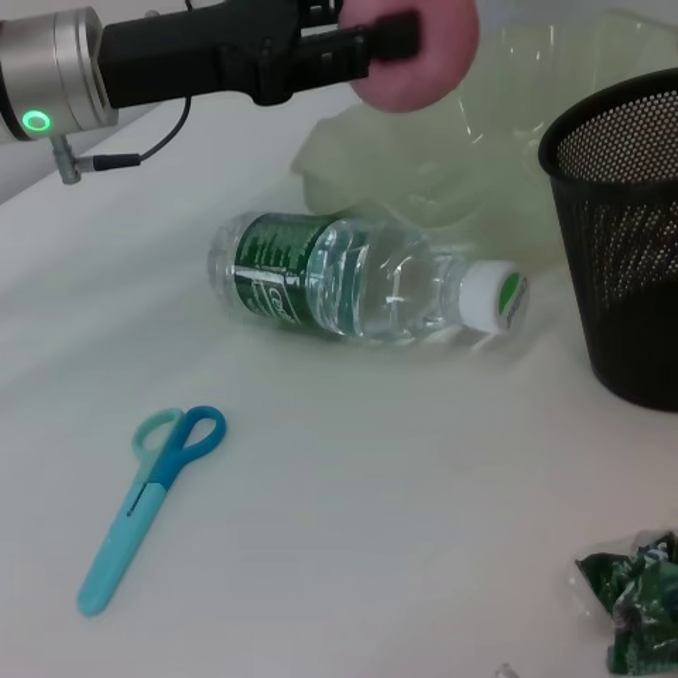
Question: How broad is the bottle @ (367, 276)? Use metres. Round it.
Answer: Roughly 0.06 metres

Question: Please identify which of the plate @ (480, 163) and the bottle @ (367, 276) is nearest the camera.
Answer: The bottle

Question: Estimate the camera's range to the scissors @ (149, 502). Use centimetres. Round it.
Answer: Roughly 40 centimetres

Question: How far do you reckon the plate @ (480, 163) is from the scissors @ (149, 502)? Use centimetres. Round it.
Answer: Roughly 30 centimetres

